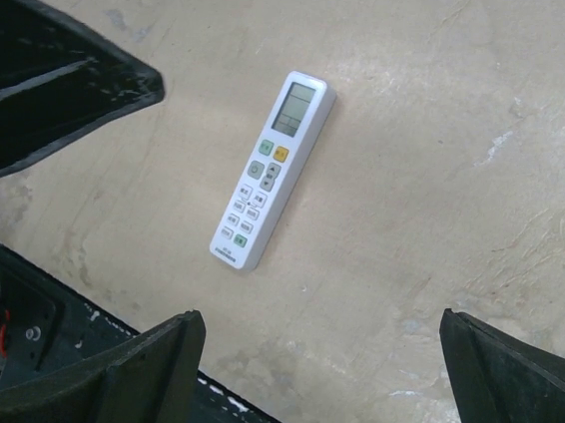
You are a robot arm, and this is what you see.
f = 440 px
the depth at the slim white remote control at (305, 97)?
a) 17.8 cm
b) 30.9 cm
b)
Am I to the right of the slim white remote control, meaning I should slide left?
a) No
b) Yes
b)
